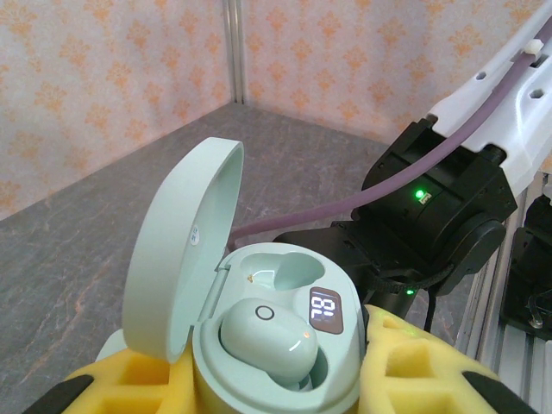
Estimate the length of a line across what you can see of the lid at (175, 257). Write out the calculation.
Real size ≈ 4.8 cm
Endpoints: (142, 352), (218, 139)
Apparent size = √((218 - 142)² + (352 - 139)²) = 226 px
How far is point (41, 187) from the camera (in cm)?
63.7
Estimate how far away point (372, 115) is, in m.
0.82
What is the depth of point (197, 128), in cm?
85.4
